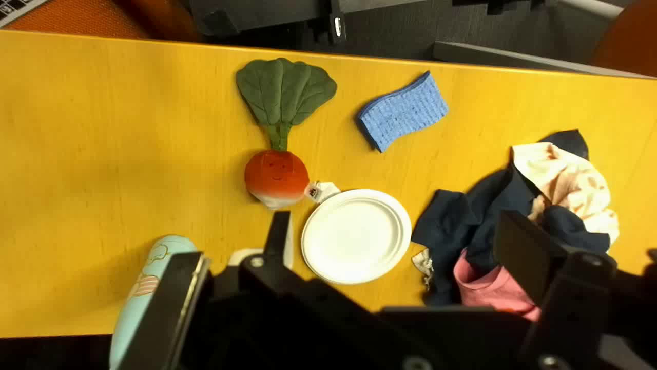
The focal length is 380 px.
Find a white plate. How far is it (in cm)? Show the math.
Pixel: (356, 237)
Edge pixels: (302, 229), (409, 242)
Size in pixels = sqrt((409 - 302)**2 + (242 - 229)**2) = 108 px
Real size ~ 17.7 cm
Distance from the camera = focal length * real size / size in pixels = 380 * 17.7 / 108 = 62.3 cm
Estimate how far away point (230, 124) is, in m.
0.499
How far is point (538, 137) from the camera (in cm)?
57.6
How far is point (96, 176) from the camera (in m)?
0.503
